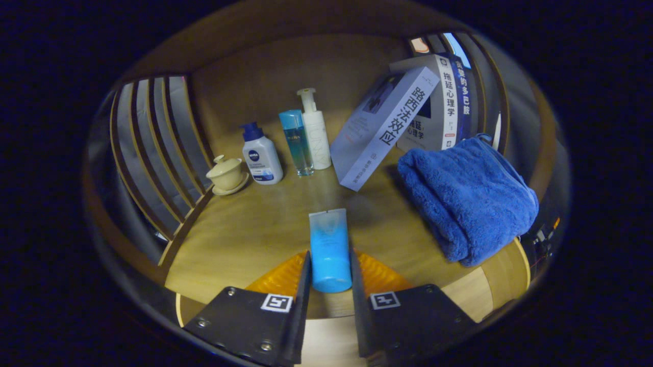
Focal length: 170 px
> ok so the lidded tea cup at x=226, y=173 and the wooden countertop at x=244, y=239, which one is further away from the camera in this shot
The lidded tea cup is farther.
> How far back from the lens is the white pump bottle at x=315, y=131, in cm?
About 29.1 cm from the camera.
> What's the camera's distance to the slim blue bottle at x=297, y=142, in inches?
It's 11.3 in away.
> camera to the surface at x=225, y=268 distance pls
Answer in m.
It's about 0.150 m away.
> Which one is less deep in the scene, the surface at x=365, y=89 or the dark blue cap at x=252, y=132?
Pretty sure it's the dark blue cap at x=252, y=132.
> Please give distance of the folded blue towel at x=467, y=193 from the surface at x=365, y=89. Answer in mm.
Estimated: 323 mm.
